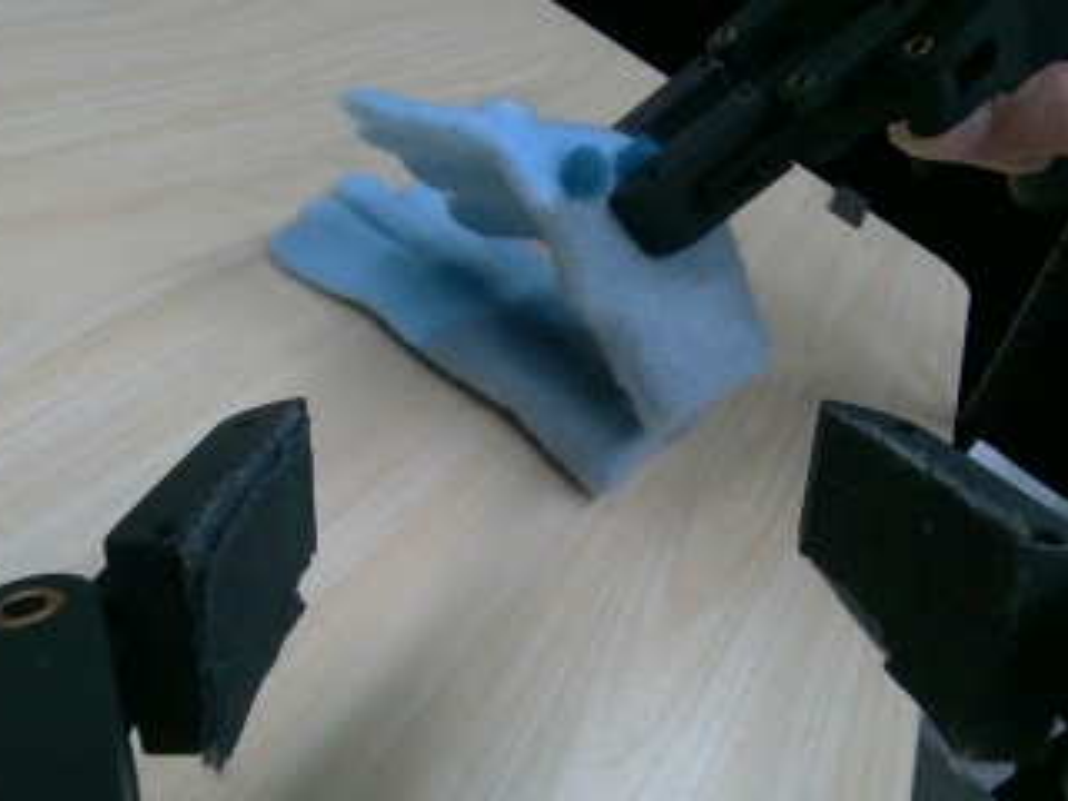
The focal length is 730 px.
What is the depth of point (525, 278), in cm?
23.2
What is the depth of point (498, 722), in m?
0.146
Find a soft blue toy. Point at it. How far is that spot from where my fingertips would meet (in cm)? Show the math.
Where the fingertips would meet: at (563, 442), depth ≈ 11.2 cm
Soft blue toy: at (602, 338), depth ≈ 17.0 cm
Forward = object depth - fingertip depth = 17.0 - 11.2 = 5.8 cm
Right of the fingertips ≈ 1.5 cm
Down from the fingertips ≈ -2.1 cm
Straight-line distance = sqrt(forward^2 + right^2 + down^2) = sqrt(5.8^2 + 1.5^2 + (-2.1)^2) = 6.3 cm
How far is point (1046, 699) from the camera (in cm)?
6.8
